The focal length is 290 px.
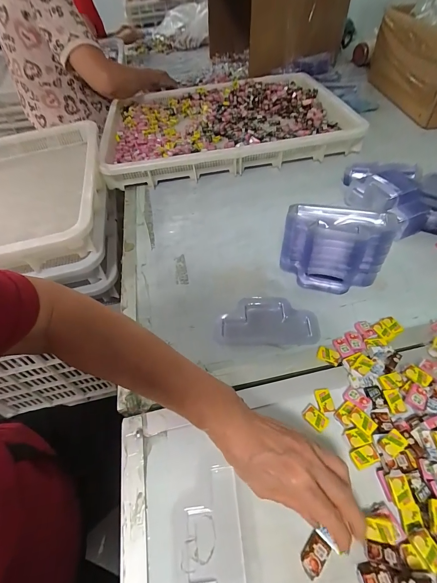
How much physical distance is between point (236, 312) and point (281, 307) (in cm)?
6.6

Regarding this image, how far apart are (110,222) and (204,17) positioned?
1341 mm

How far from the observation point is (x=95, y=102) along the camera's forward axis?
0.941 m

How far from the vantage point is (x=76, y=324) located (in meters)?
0.271

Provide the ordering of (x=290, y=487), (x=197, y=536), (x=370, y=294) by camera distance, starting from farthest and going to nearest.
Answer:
(x=370, y=294) → (x=197, y=536) → (x=290, y=487)

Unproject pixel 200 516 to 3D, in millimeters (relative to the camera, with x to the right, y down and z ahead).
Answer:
(-18, 220, 282)

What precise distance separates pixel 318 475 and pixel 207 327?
22.7 centimetres

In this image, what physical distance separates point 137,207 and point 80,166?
21.4cm

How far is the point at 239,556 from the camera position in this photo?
0.263 meters

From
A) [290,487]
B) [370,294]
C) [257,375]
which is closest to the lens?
[290,487]

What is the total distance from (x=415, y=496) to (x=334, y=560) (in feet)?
0.309

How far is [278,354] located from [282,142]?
1.607 ft

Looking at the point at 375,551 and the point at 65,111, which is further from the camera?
the point at 65,111

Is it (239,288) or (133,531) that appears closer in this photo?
(133,531)

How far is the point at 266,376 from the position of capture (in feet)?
1.209

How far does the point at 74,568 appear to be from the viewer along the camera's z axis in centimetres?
33.9

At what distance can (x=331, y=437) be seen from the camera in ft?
1.019

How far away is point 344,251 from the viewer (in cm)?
38.3

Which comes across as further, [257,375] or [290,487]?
[257,375]

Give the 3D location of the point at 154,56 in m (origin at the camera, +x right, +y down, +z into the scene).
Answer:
(-0.300, -1.104, 1.360)

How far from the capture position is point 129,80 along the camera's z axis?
2.469 ft

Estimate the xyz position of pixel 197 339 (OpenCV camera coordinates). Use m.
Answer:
(-0.030, 0.068, 0.408)

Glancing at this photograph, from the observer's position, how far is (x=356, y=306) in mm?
424
